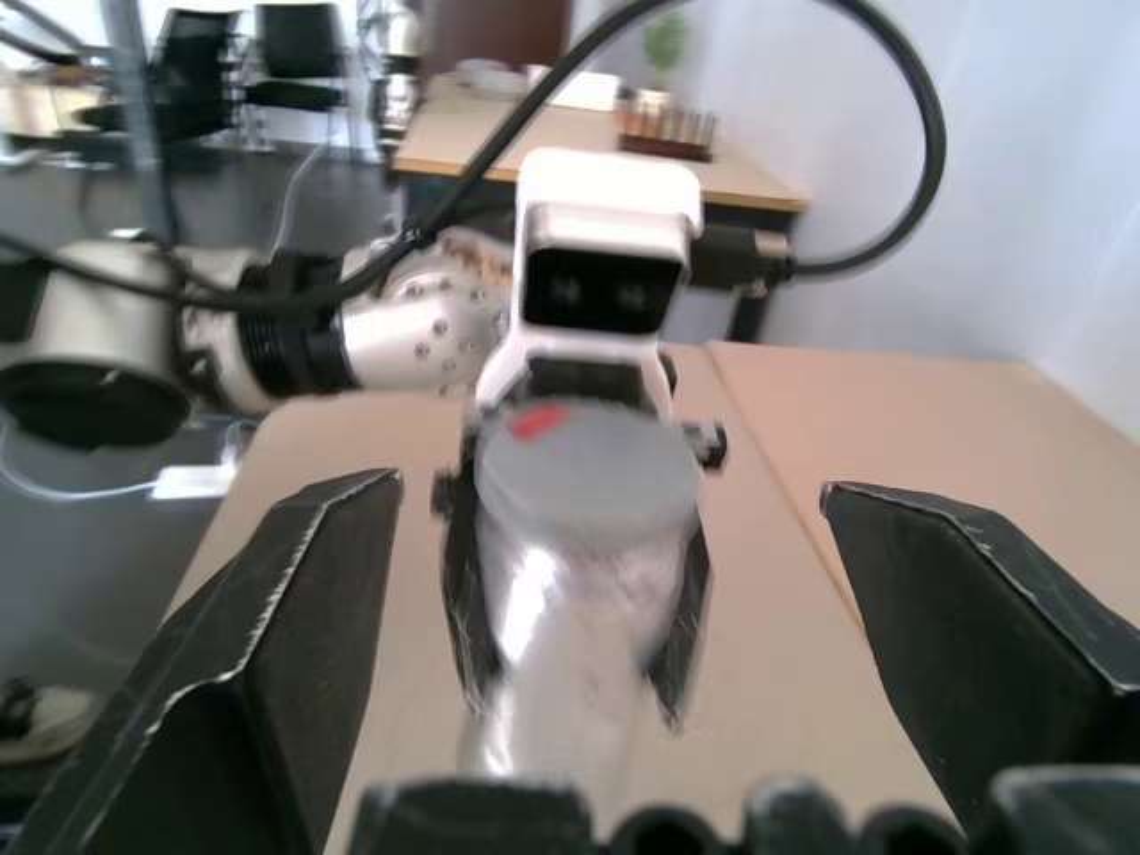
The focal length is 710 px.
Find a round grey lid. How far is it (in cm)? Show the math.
Position in the image: (595, 471)
Endpoints: (478, 456), (699, 486)
Span in the image = sqrt((699 - 478)**2 + (486 - 456)**2) = 223 px
Real span ~ 4.8 cm
Depth = focal length * real span / span in the image = 710 * 4.8 / 223 = 15.3 cm
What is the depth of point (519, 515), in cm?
14.2
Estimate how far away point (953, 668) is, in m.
0.075
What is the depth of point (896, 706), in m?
0.085
